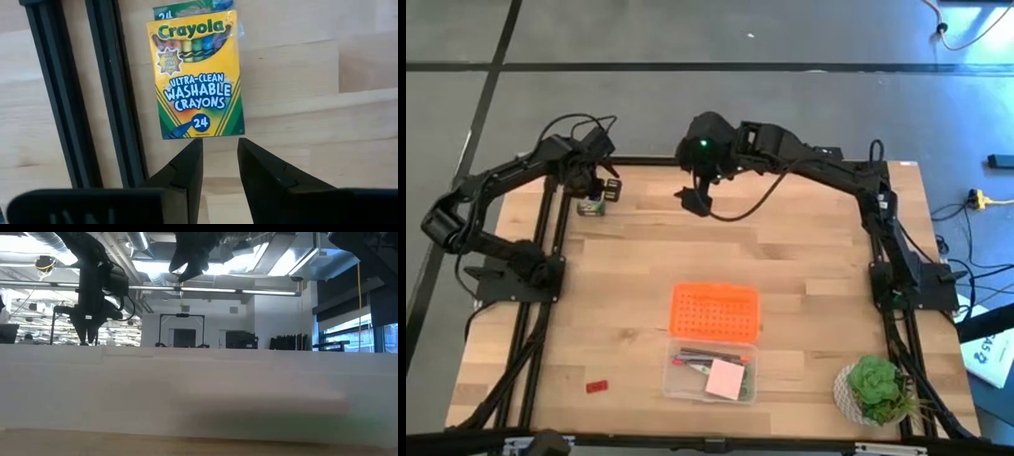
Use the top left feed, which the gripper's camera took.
Input: How far away along the pointing direction is the black frame rails @ (78, 94) from the gripper fingertips? [mm]
Output: The along-axis distance from the fingertips to the black frame rails @ (78, 94) works out to 101 mm.
Input: I'm the arm. In my wrist camera, how far is the crayon box @ (196, 78) above or below where I'm pointing? [mm]
Output: In the gripper's frame, the crayon box @ (196, 78) sits relative to its pointing line, up or down, at 27 mm up.
Input: Identify whether the black frame rails @ (78, 94) is left or right of the gripper in the image.
Output: Aligning the TCP with the black frame rails @ (78, 94) requires a shift to the left.
Input: Would lining up on the crayon box @ (196, 78) mean heading right? (Y/N)
Output: N
Input: The crayon box @ (196, 78): how far in front of the fingers, along the direction the hand points? [mm]
Output: Counting only the direction the gripper points, the crayon box @ (196, 78) is ahead of the jaw tips by 66 mm.
